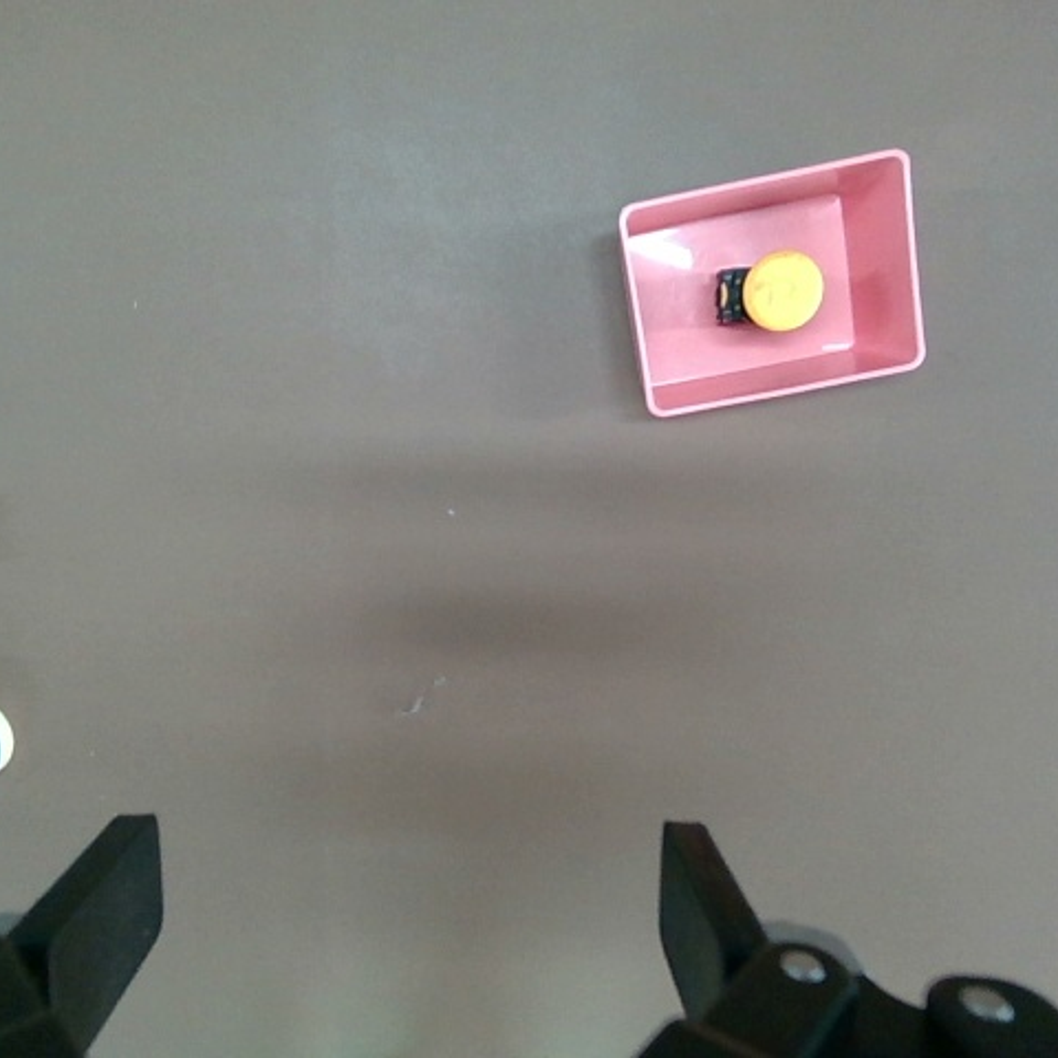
In reality, the yellow button is 4 cm wide.
Between the pink bin and the yellow button, the more distant from the lens is the pink bin.
